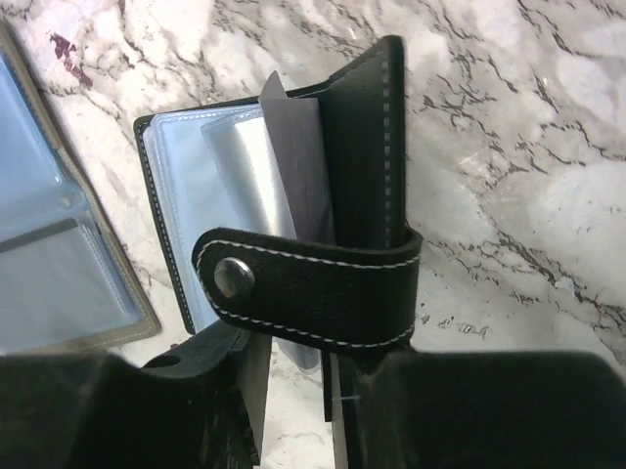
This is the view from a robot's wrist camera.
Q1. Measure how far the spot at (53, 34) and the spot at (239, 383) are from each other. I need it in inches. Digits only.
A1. 6.9

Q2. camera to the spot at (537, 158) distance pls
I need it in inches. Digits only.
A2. 5.7

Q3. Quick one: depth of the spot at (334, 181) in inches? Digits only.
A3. 4.6

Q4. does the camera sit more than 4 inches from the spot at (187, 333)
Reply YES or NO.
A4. YES

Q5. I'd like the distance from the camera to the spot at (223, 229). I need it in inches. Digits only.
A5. 3.0

